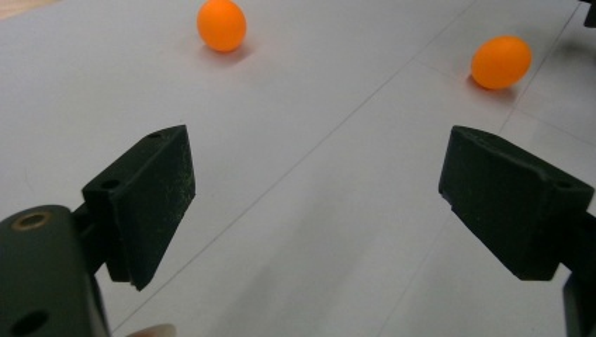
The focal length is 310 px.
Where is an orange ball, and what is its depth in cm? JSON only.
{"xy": [502, 59], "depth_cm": 22.9}
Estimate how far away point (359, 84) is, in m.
0.25
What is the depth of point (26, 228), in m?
0.06
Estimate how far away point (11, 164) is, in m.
0.18
